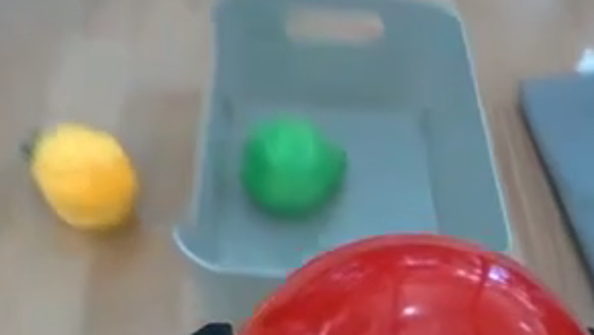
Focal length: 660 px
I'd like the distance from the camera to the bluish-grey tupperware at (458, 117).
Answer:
369mm
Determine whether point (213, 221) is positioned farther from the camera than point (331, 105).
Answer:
no
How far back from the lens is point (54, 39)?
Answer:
472mm
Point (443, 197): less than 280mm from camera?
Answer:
no
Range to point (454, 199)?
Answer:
349mm
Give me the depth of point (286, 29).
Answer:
409mm
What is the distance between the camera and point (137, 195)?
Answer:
381mm
